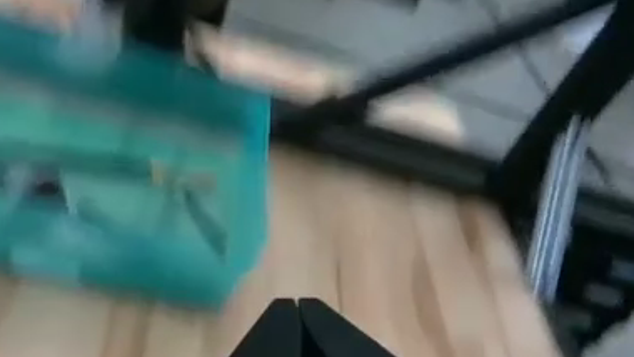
* **Euclidean the teal tray at column 44, row 170–the brushes at column 85, row 159 (inches):** 1.3
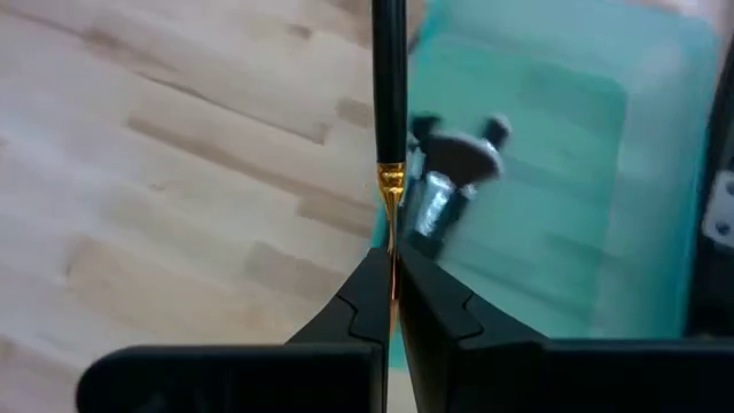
* **Euclidean pixel column 346, row 130–the dark-handled brush at column 390, row 126 (inches):** 7.9
